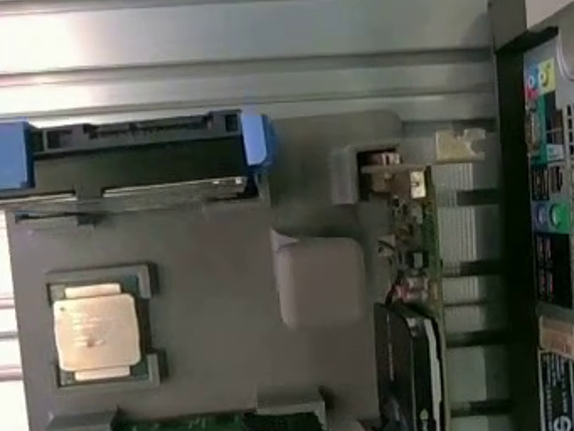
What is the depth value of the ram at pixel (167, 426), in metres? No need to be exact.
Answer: 0.34 metres
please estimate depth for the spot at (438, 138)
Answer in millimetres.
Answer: 246 millimetres
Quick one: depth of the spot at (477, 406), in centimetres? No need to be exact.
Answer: 38 centimetres
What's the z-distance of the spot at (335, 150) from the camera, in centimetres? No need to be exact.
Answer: 36 centimetres
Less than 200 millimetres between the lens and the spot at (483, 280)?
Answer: no
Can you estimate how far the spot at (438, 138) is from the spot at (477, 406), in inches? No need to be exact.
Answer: 8 inches
